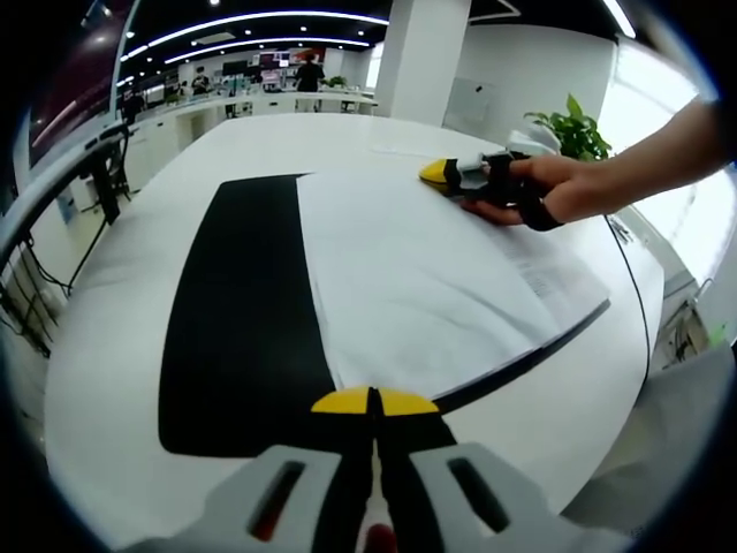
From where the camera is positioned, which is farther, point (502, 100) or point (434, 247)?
point (502, 100)

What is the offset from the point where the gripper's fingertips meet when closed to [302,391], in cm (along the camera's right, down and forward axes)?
(-4.1, 0.3, 0.1)

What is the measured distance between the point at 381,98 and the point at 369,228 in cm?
300.9

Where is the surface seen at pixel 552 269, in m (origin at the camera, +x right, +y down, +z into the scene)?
(0.213, -0.009, 0.228)

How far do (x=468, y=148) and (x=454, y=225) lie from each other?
0.642 m

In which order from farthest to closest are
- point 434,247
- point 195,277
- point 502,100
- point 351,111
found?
point 351,111, point 502,100, point 434,247, point 195,277

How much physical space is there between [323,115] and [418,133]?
0.364 meters

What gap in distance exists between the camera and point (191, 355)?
114 millimetres

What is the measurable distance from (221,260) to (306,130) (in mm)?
512

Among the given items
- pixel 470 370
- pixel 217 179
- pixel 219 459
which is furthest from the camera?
pixel 217 179

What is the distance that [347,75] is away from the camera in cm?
508.0

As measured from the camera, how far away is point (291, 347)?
0.441ft

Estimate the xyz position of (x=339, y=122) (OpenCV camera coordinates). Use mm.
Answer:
(-103, -490, 658)

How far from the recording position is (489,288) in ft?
0.616

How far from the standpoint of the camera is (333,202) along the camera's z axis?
0.843 feet

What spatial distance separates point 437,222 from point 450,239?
30 millimetres

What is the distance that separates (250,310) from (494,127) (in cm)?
332.1

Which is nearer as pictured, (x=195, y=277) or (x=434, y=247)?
(x=195, y=277)

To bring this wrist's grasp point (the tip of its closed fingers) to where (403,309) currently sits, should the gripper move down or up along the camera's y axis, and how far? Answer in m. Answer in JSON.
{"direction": "up", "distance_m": 0.036}

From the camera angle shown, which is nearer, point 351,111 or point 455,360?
point 455,360

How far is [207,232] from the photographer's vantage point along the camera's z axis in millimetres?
197

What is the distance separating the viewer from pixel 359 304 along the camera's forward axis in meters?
0.161

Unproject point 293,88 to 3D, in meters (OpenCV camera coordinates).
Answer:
(-1.494, -3.588, 3.414)

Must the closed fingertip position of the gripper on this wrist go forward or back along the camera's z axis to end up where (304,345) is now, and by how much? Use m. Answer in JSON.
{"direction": "forward", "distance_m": 0.021}

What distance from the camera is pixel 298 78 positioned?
10.076 ft

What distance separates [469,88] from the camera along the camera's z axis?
239.9cm

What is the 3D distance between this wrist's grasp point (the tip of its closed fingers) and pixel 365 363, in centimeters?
2.0
